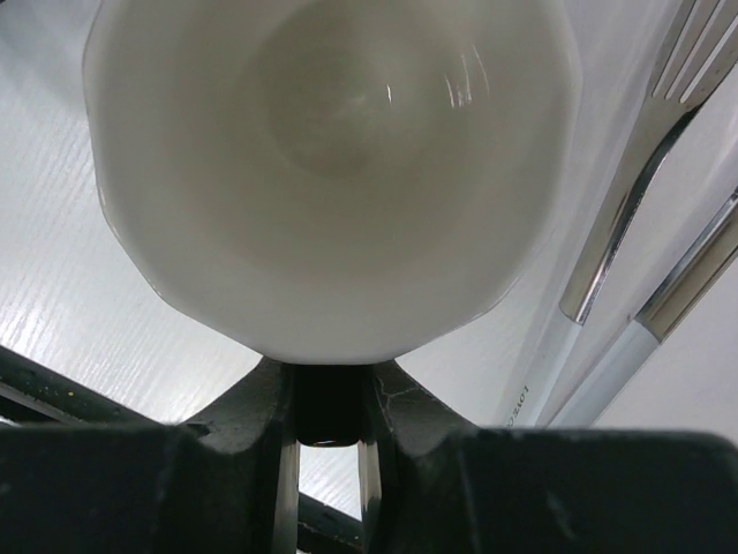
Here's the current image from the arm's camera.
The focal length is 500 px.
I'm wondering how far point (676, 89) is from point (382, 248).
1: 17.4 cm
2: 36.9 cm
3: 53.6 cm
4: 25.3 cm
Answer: 1
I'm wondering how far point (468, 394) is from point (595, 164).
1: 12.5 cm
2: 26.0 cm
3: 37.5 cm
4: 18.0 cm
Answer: 1
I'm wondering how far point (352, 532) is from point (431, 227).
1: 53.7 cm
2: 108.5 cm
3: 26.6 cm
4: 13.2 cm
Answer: 3
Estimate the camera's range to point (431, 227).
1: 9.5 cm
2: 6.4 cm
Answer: 1
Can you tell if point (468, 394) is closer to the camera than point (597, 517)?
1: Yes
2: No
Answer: 2
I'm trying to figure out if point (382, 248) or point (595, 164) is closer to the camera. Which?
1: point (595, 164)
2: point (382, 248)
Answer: 2
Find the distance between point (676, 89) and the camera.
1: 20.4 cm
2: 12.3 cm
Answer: 1
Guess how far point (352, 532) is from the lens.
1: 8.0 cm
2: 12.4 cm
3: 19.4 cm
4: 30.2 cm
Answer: 4
